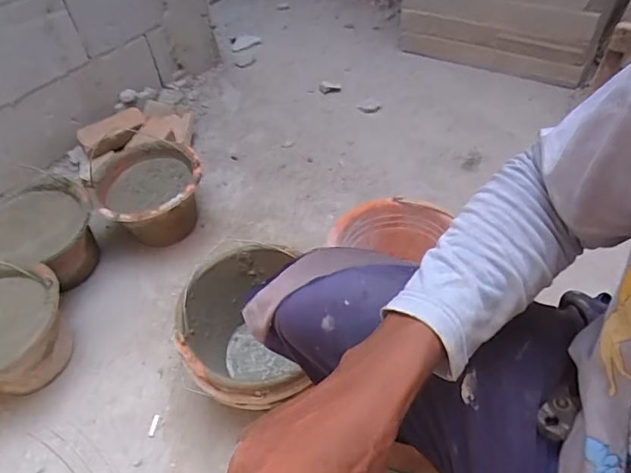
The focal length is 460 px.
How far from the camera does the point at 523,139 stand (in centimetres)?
125.9

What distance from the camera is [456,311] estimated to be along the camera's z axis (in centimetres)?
31.1

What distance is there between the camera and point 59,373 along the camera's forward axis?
0.887 metres

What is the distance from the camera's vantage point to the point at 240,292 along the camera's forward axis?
2.717 ft

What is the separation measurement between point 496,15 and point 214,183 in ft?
3.207

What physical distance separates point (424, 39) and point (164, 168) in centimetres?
102.7

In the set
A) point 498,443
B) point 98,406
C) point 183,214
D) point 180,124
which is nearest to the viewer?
point 498,443

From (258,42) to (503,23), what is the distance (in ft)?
3.053

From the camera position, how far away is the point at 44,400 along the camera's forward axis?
0.875m

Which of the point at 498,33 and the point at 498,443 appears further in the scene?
the point at 498,33

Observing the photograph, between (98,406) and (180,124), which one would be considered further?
(180,124)

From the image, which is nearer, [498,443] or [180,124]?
[498,443]

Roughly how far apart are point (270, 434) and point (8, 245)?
911 millimetres

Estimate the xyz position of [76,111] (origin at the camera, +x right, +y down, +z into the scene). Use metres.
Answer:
(-0.673, -0.353, 1.308)

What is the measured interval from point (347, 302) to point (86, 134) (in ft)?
3.758

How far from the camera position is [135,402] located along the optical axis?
2.844 feet

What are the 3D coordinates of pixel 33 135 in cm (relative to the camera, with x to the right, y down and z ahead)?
(-75.7, -27.2, 124.8)

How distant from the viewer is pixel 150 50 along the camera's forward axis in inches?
57.09

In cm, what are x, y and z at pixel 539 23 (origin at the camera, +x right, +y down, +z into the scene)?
(65.8, -62.7, 136.5)

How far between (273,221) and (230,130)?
438mm

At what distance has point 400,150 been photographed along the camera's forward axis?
1.286 meters

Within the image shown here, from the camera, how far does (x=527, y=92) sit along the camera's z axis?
4.589ft

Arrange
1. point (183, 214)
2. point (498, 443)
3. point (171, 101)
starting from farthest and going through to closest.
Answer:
point (171, 101) → point (183, 214) → point (498, 443)
